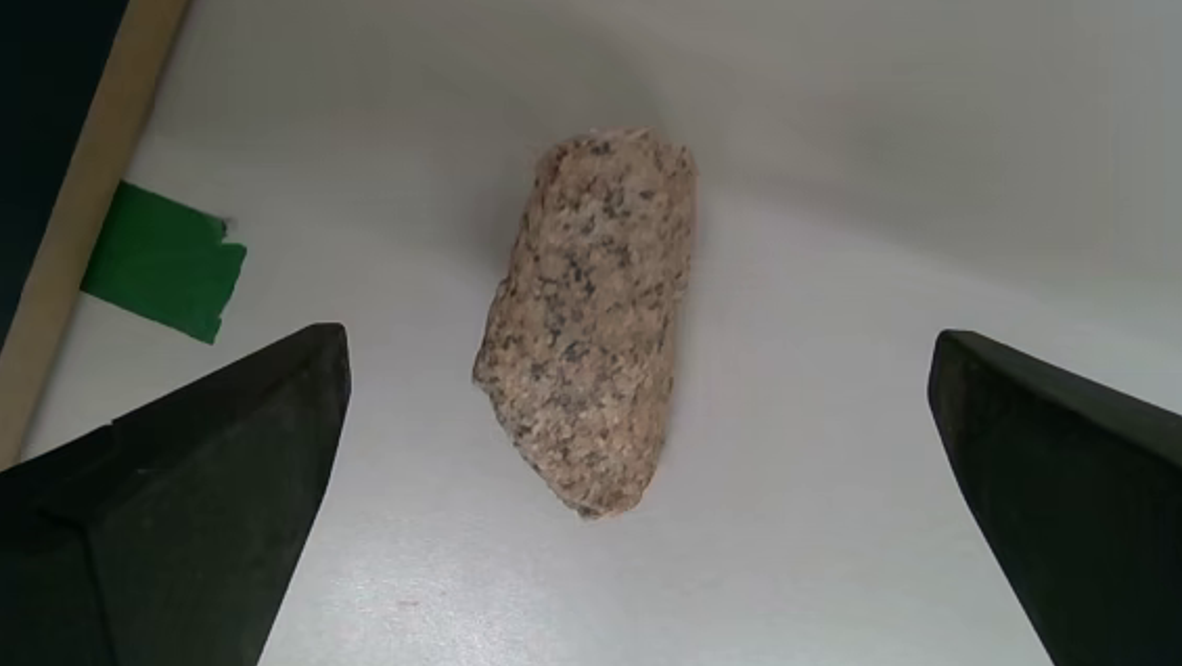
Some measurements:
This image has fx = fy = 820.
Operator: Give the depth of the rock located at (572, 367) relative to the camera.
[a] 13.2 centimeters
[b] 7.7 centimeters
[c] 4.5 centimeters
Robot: [a]
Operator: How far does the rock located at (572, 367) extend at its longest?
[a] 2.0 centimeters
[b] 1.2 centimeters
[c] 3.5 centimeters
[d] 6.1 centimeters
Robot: [d]
